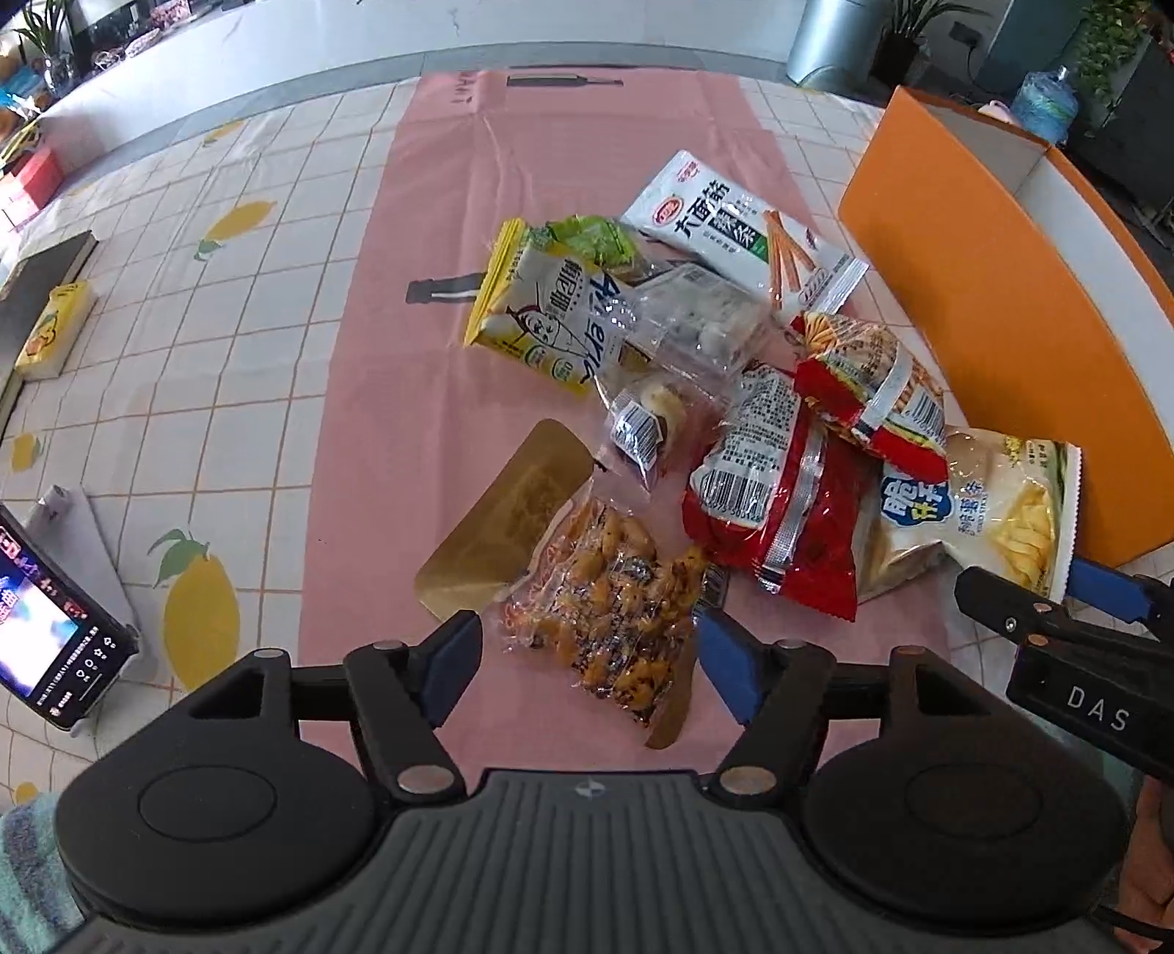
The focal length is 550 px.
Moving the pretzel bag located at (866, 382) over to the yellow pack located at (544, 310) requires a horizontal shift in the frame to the left.
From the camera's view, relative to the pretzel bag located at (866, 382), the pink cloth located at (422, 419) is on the left.
